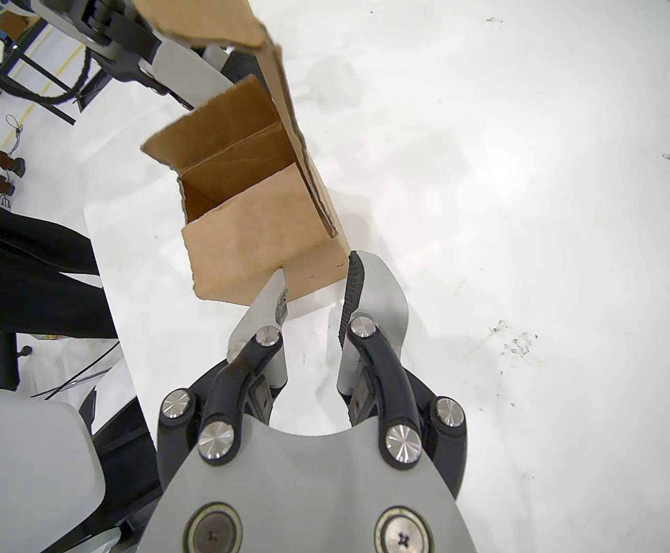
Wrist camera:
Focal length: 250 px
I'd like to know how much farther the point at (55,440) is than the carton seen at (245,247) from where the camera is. 12.7 cm.
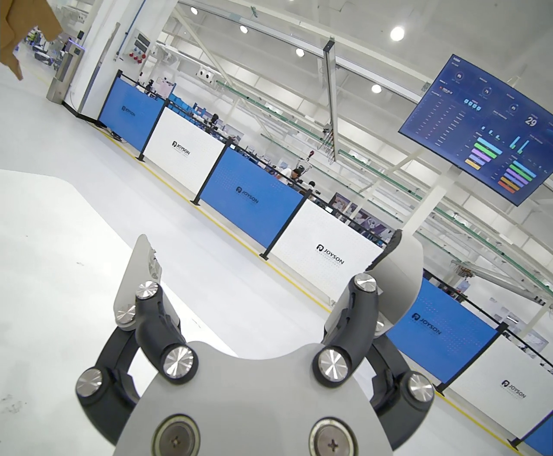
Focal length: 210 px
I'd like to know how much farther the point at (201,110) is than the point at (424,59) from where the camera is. 202.9 cm.
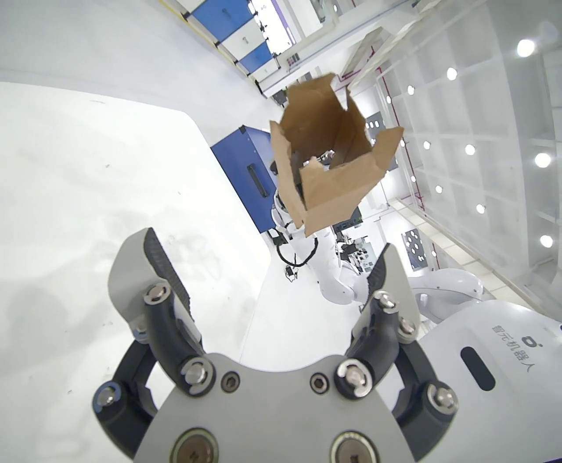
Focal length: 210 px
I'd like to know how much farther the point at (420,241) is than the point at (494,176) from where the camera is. 200.7 cm.
